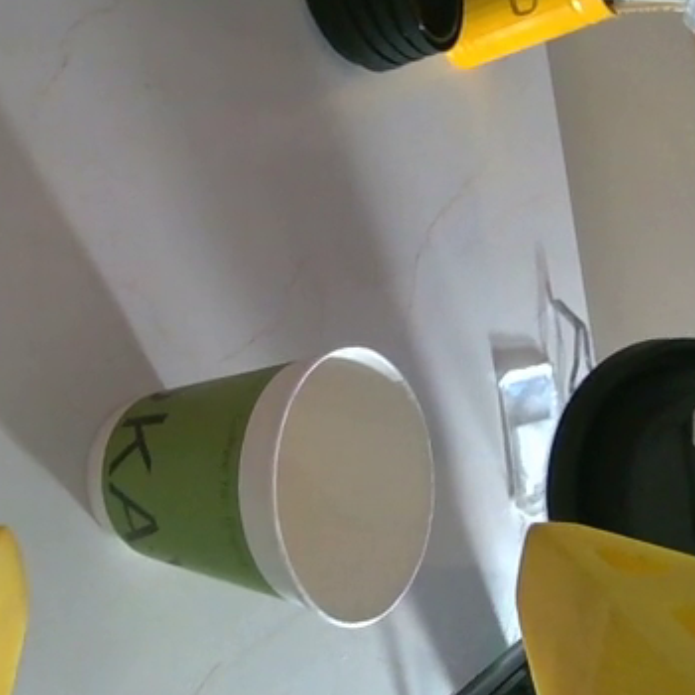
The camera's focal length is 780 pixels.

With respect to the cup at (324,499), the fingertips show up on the left side of the frame.
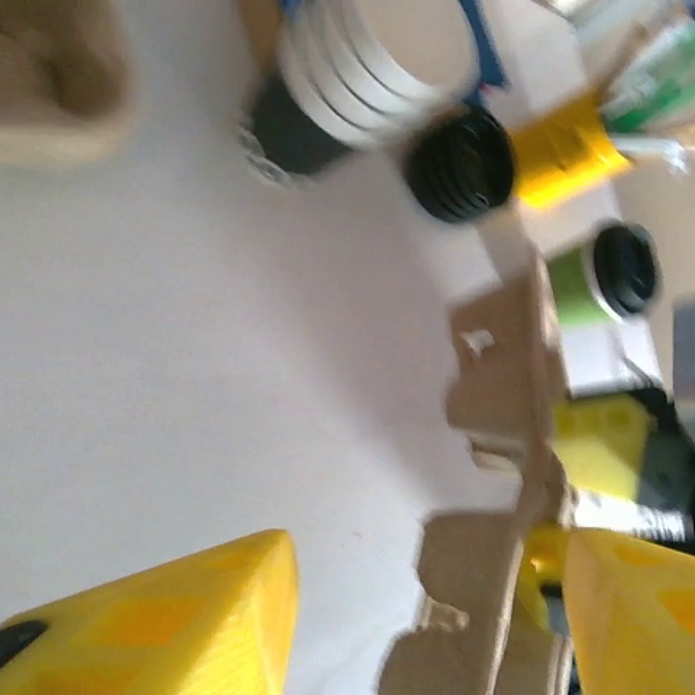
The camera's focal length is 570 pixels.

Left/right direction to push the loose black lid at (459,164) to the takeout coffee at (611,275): right.
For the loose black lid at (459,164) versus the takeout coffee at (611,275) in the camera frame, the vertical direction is up.
